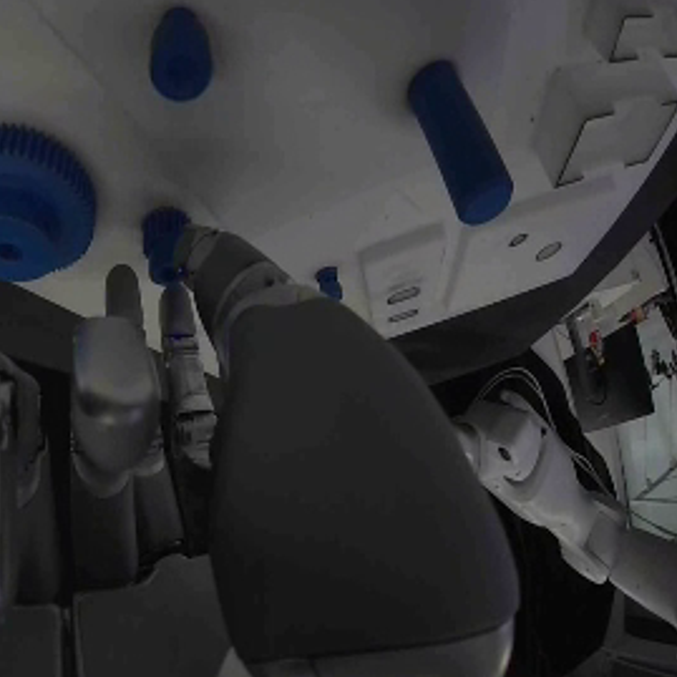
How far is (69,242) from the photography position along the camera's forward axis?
0.10 metres

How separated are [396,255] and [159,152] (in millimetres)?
143

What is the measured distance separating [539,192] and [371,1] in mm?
167

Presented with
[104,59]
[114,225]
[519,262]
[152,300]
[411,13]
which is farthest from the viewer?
[519,262]

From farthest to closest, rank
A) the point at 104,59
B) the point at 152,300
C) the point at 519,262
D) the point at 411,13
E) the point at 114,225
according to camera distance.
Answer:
the point at 519,262 → the point at 152,300 → the point at 114,225 → the point at 411,13 → the point at 104,59

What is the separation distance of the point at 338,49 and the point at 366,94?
1.7cm

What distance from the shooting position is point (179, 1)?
5.6 cm

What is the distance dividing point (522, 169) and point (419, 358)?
1.088 ft

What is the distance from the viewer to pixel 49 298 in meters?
0.14

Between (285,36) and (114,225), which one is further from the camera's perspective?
(114,225)

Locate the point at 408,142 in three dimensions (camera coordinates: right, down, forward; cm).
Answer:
(2.8, -5.6, 11.7)

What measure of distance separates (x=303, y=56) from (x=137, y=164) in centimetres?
6.9

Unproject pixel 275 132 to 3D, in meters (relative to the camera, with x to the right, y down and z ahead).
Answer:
(-0.017, -0.052, 0.097)

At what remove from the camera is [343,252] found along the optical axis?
198 mm

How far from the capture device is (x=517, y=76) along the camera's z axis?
121 millimetres

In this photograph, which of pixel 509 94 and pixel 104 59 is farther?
pixel 509 94

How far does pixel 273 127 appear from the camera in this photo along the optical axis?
9.5 centimetres

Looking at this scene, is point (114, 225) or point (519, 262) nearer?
point (114, 225)

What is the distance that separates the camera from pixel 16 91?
0.06 m

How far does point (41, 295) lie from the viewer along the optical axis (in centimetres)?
13.8

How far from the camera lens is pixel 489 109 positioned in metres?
0.11

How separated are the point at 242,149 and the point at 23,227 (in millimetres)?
79

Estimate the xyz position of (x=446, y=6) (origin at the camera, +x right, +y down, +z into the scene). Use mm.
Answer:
(35, -73, 79)
